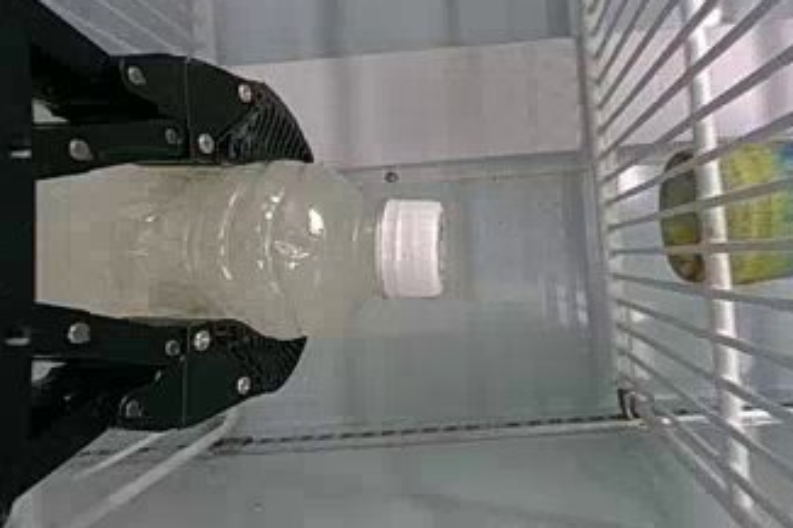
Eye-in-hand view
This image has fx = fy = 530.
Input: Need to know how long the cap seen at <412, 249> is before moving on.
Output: ~2.8 cm.
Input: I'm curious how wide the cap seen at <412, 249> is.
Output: ~1.9 cm.
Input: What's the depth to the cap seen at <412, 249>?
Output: ~15.2 cm.
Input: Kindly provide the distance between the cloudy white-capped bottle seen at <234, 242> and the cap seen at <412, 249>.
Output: ~4.7 cm.
